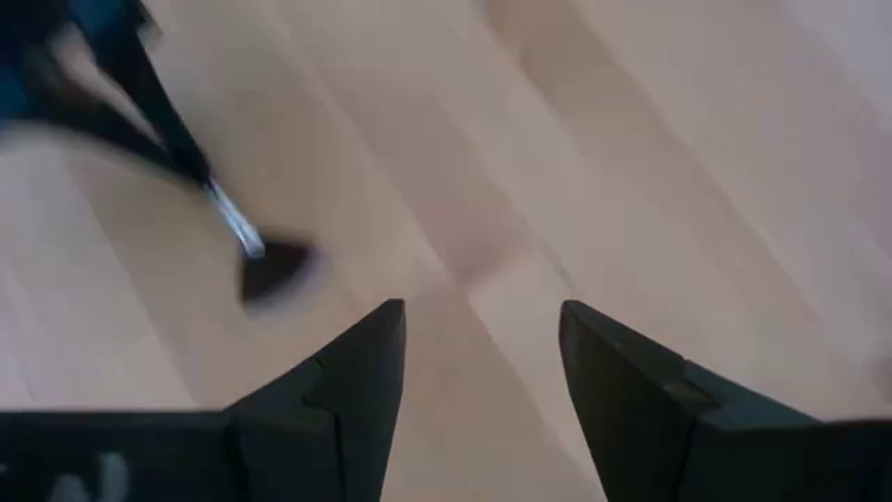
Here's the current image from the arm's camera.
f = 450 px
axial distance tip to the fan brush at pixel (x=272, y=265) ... 4.6 inches
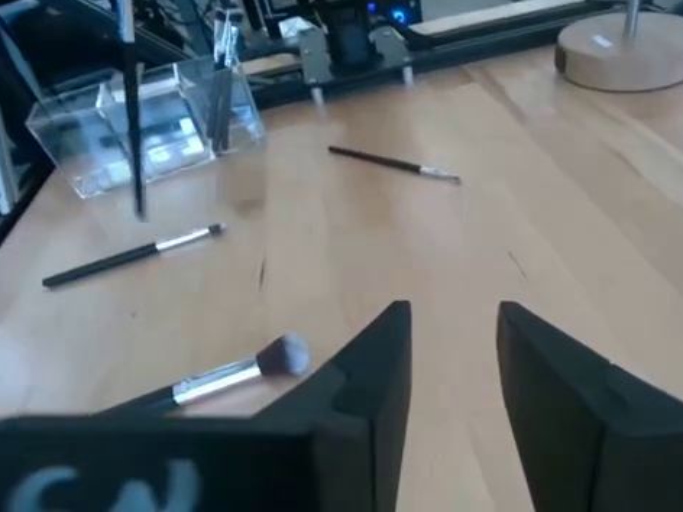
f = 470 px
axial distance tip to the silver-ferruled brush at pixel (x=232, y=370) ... 4.7 inches
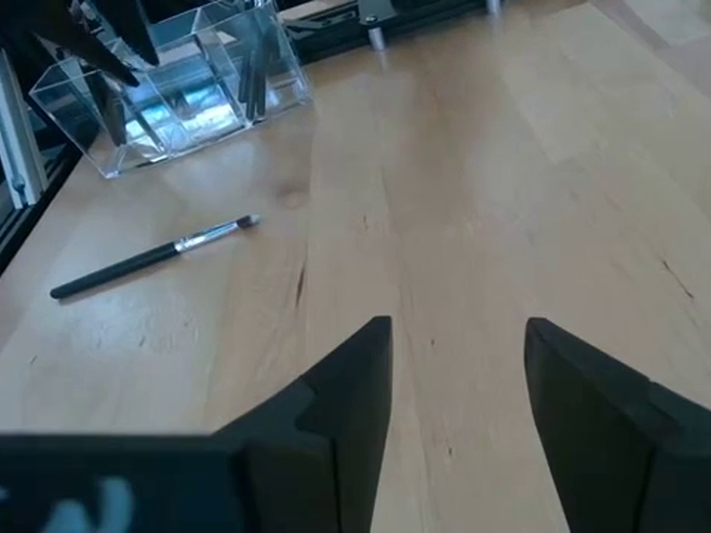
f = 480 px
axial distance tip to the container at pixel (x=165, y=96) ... 11.4 inches
